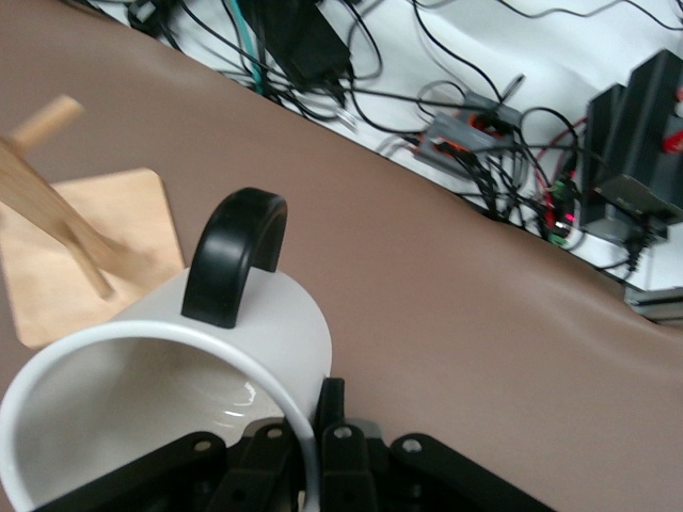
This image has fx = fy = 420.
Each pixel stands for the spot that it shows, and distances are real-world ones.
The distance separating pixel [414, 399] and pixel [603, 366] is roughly 303 mm.
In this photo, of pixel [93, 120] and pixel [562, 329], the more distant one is pixel [562, 329].
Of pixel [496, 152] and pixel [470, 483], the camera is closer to pixel [470, 483].
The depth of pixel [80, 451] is 138 mm.
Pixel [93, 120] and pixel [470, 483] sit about 531 mm from each other.
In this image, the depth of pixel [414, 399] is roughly 504 mm.
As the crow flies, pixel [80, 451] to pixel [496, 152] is 580 mm.
